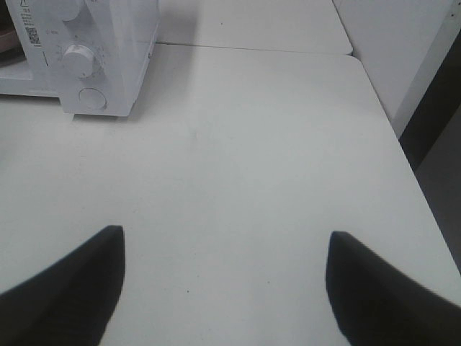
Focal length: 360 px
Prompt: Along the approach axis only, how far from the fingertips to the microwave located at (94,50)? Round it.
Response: Projected onto the approach axis, the distance from the fingertips to the microwave located at (94,50) comes to 14in.

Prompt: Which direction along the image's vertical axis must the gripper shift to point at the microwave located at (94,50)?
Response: Going by the hand-eye camera, the hand must shift toward the microwave located at (94,50) up.

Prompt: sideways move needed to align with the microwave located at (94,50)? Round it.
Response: With respect to the gripper tips, the lateral displacement of the microwave located at (94,50) is 6in to the left.

